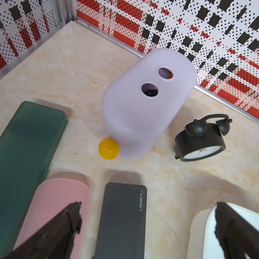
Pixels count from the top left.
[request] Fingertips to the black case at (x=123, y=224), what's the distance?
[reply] 14.7 cm
